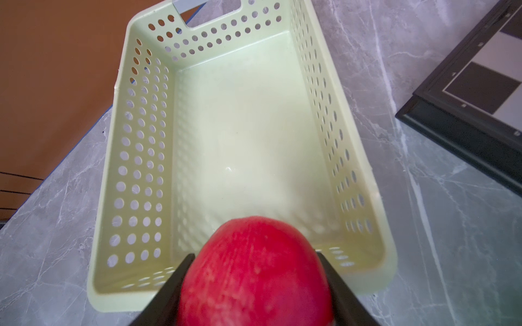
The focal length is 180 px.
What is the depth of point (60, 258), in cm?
25.4
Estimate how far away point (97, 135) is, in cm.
30.9
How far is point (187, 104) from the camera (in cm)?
26.8
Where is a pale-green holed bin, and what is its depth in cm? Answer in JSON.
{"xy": [234, 138], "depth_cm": 23.0}
